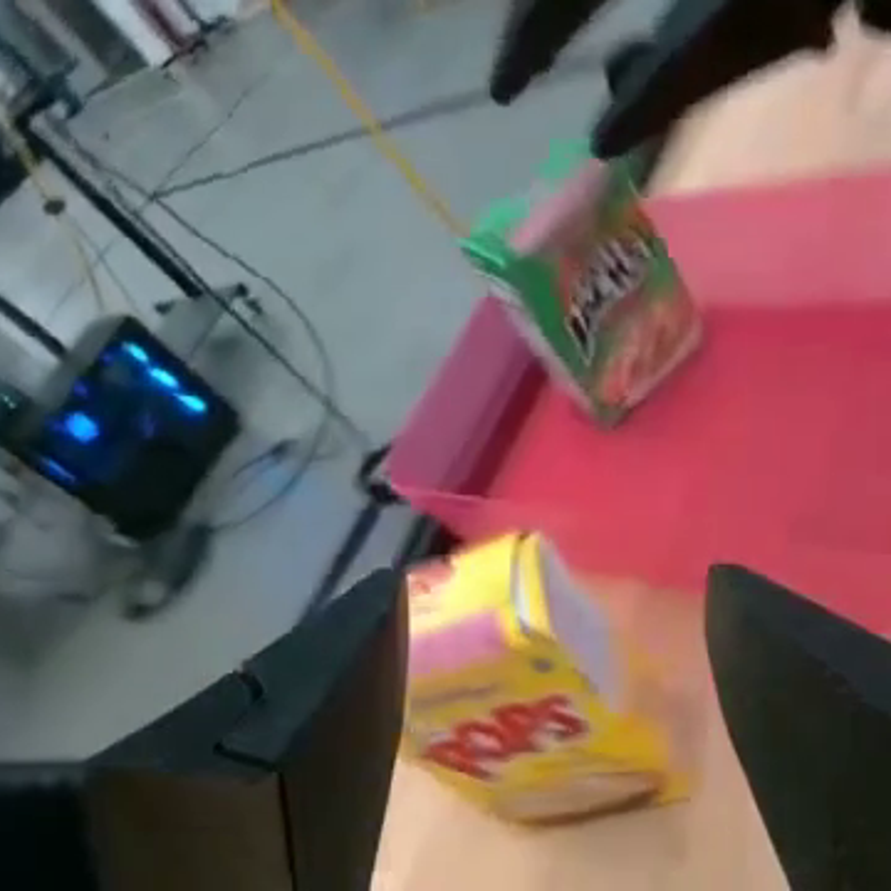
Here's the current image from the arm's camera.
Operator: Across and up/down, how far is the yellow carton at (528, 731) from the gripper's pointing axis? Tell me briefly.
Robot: Go 0.6 cm to the right and 11.0 cm down.
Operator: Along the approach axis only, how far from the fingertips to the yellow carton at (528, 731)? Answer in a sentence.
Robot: Along the gripper's pointing direction, the yellow carton at (528, 731) lies ahead of the fingertips by 10.7 cm.
